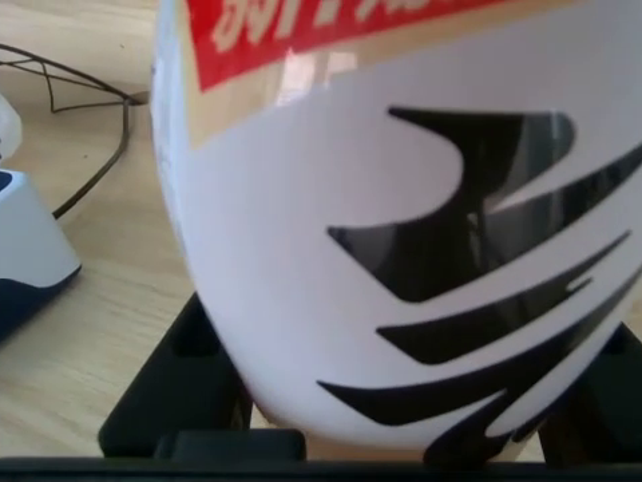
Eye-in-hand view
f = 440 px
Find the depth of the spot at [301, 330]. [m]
~0.060m
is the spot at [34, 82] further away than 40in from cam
No
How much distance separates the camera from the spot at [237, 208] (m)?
~0.055m
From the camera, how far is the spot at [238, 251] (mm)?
~58mm
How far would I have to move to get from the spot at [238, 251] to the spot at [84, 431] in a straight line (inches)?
~7.2in
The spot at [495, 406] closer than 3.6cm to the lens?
No
